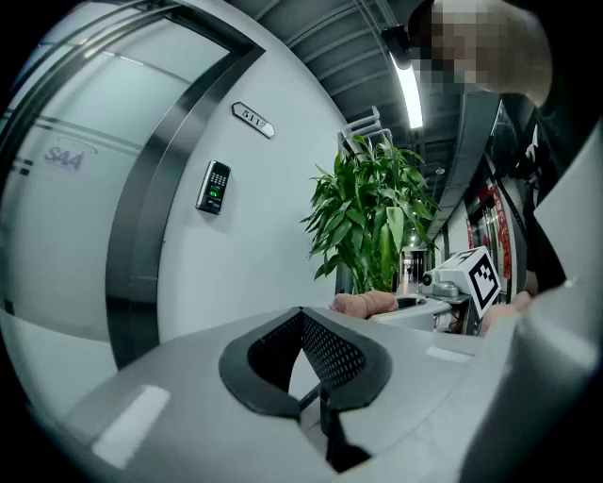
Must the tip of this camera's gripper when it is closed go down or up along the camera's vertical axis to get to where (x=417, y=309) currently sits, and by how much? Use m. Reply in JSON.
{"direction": "down", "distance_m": 0.026}

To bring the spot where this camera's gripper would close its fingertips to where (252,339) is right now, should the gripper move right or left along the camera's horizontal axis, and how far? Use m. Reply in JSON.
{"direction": "left", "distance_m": 0.034}

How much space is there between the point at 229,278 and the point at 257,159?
1.789 feet

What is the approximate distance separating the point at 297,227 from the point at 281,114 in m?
0.760

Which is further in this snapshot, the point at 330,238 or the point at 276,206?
the point at 276,206

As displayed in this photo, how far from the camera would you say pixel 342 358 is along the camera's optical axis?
2.43 inches

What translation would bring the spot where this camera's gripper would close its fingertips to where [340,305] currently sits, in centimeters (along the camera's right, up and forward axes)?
(3.6, -2.2, 4.3)

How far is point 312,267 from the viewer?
0.875 m

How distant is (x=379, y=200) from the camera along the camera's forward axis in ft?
1.845

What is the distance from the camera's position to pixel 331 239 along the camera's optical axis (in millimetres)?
570

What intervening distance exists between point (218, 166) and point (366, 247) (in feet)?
1.966

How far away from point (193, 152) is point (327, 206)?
0.564 metres

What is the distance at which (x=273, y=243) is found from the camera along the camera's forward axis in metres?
0.660

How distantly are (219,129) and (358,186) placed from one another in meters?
0.645

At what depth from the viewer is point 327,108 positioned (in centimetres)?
137.0

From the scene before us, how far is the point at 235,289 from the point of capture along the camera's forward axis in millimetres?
496

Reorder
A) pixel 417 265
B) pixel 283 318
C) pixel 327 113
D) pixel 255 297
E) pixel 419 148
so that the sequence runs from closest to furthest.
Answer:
pixel 283 318
pixel 255 297
pixel 327 113
pixel 419 148
pixel 417 265

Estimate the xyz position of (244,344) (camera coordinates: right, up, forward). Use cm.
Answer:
(-2.8, -5.2, 5.8)

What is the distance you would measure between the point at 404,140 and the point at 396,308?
3.340 metres

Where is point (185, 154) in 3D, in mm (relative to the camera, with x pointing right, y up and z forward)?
(-382, 280, 344)

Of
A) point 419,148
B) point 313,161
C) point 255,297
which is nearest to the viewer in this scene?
point 255,297

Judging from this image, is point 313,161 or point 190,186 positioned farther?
point 313,161

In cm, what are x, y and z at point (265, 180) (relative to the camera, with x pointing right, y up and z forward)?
(-17.7, 28.5, 64.3)

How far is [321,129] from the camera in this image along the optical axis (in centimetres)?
116.4

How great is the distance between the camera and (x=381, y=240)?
43.1 cm

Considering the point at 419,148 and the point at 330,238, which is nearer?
the point at 330,238

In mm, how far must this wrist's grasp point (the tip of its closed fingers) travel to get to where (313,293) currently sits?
817
